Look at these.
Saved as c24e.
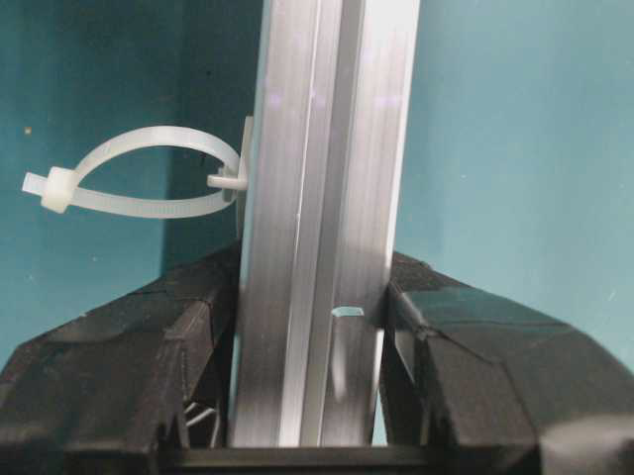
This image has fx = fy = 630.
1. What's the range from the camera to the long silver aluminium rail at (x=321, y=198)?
approximately 11.1 cm
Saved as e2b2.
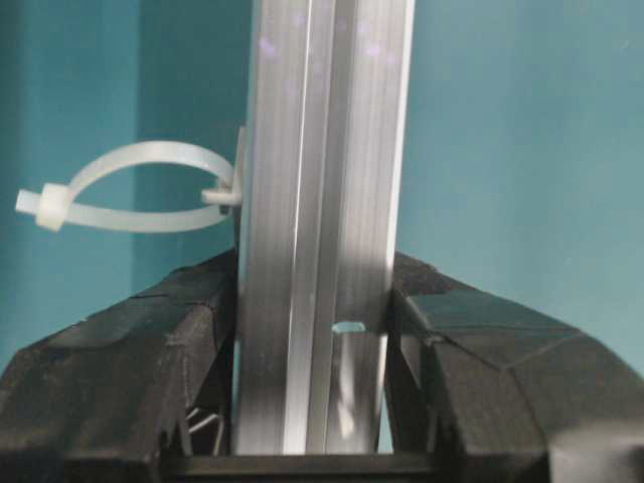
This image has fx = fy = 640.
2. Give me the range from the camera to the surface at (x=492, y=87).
approximately 23.9 cm
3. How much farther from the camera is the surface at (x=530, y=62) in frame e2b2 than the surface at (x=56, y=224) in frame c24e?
5.9 cm
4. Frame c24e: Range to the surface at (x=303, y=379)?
approximately 11.5 cm
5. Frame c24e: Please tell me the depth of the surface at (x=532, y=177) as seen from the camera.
approximately 18.2 cm
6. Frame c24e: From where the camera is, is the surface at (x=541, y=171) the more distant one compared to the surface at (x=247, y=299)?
yes
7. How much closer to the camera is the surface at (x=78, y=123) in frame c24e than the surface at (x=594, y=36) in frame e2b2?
6.2 cm
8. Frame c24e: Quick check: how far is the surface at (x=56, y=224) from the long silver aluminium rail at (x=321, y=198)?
approximately 9.9 cm
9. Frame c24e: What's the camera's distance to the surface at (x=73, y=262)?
approximately 18.0 cm
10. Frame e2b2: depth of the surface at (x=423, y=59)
approximately 23.6 cm
